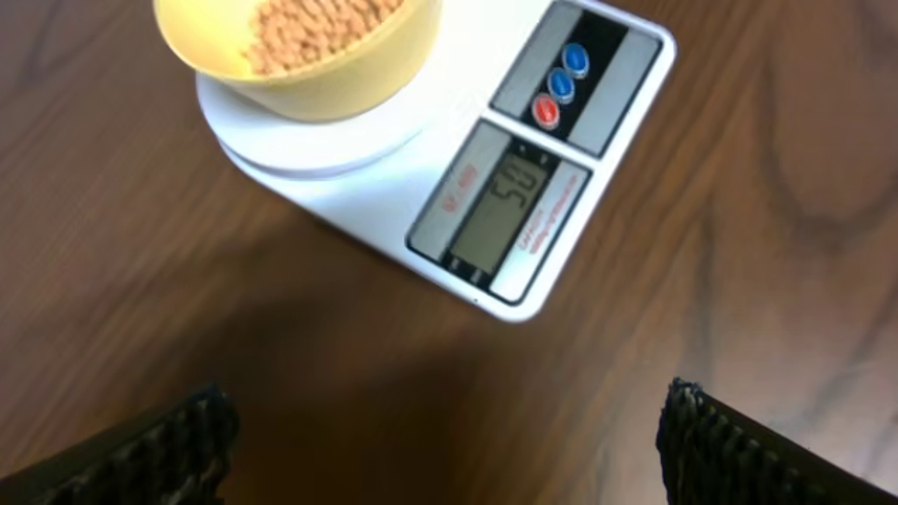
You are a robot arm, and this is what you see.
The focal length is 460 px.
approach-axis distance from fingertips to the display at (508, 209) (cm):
11
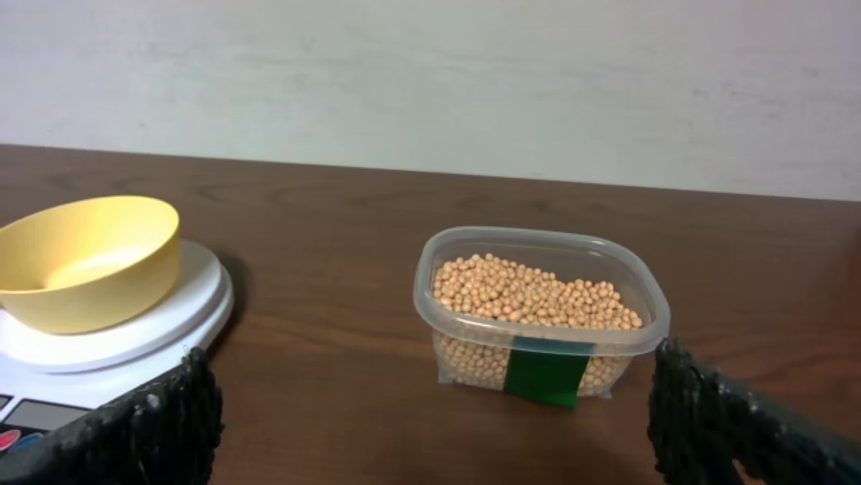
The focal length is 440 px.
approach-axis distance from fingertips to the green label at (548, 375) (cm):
14
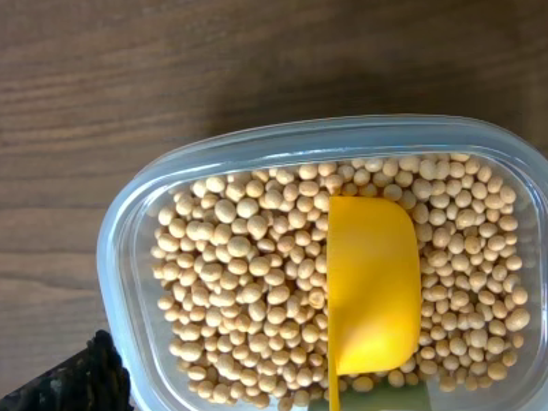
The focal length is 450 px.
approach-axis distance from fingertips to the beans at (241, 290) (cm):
6
